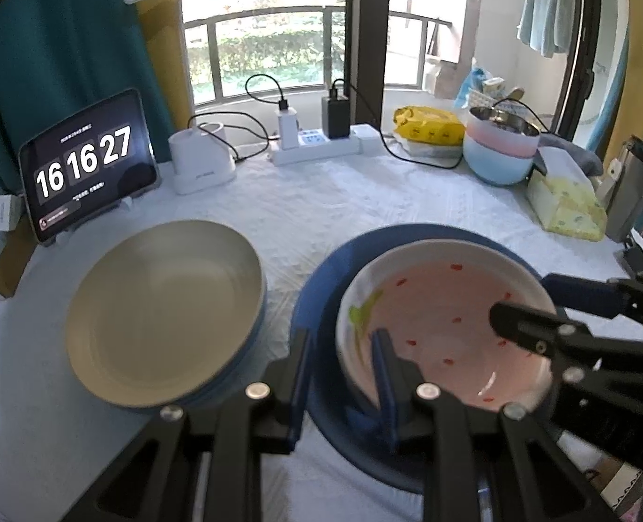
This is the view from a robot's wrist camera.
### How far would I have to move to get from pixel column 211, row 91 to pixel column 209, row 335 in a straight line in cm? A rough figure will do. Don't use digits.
one hundred ninety-four centimetres

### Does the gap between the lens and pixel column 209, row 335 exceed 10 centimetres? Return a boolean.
true

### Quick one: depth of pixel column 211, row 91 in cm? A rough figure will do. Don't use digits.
one hundred fifty-nine centimetres

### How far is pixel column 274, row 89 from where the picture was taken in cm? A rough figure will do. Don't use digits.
one hundred seventy-three centimetres

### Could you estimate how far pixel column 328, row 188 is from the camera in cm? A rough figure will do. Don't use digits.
thirty-eight centimetres

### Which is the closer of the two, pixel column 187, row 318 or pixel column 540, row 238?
pixel column 187, row 318

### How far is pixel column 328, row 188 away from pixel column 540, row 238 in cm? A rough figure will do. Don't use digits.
twenty-nine centimetres

